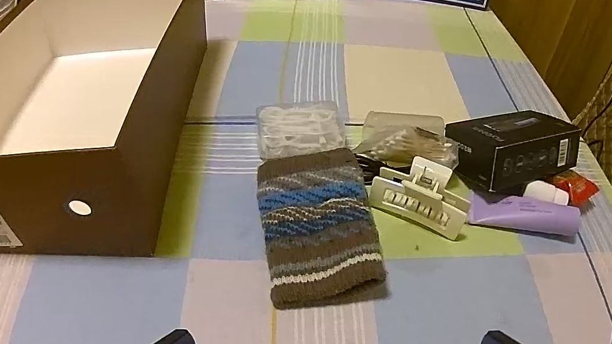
**Question:** the knitted pouch near (321, 238) how wide
Roughly is fine. Answer in a sentence.
**Answer:** My estimate is 0.08m.

**Question:** Distance of the knitted pouch near (321, 238) from the lens? Roughly is fine. Tell me briefly.
**Answer:** 0.33m or so.

